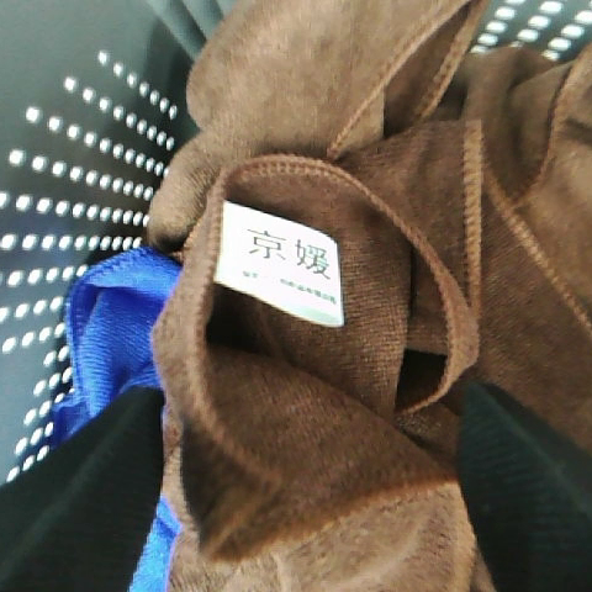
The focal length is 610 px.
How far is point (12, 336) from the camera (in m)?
0.167
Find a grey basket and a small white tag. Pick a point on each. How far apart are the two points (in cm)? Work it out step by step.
Grey basket: at (52, 114), depth ~ 14.5 cm
Small white tag: at (276, 259), depth ~ 14.1 cm
Offset across the image ~ 6.3 cm
Depth offset = 14.5 - 14.1 = 0.4 cm
Total distance = sqrt(offset across the image**2 + depth offset**2) = sqrt(6.3**2 + 0.4**2) = 6.3 cm
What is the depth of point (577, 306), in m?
0.201
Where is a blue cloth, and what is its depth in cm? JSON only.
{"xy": [115, 305], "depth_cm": 19.7}
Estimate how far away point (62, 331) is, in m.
0.197
